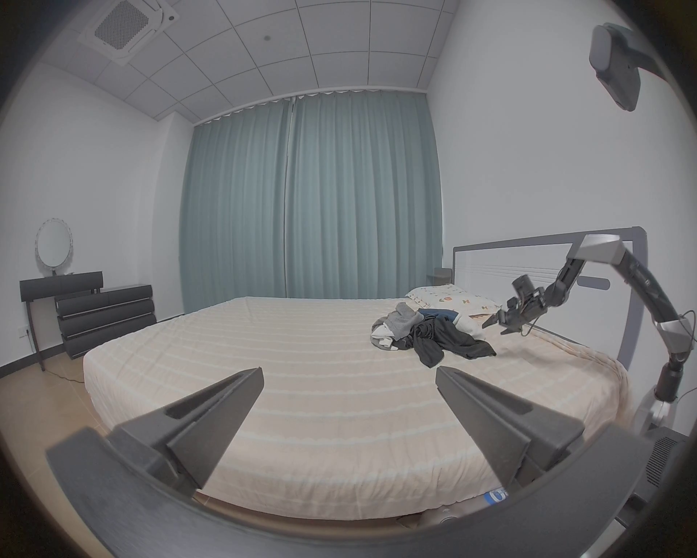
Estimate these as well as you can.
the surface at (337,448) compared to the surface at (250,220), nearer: The surface at (337,448).
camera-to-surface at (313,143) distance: 1.84 m.
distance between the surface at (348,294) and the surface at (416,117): 2.24 m.
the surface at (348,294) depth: 1.98 m.
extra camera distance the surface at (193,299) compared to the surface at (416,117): 0.37 m.
